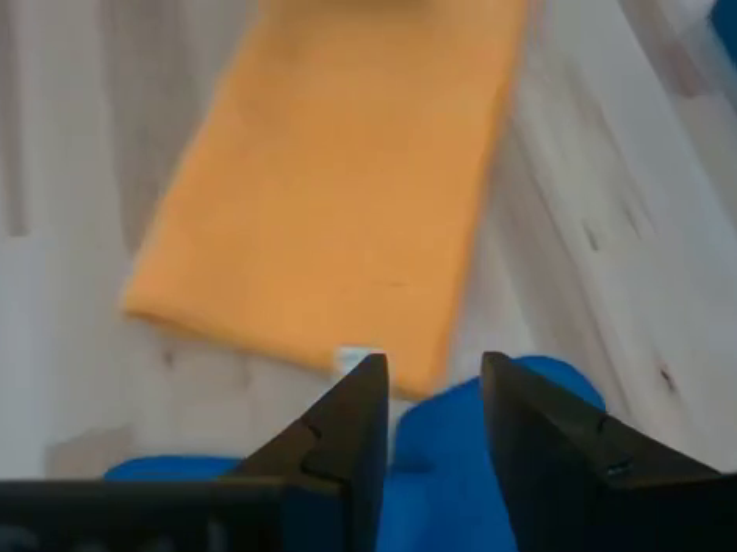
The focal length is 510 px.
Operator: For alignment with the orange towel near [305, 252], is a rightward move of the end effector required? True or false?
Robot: false
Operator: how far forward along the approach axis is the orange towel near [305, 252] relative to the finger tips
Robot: 0.126 meters
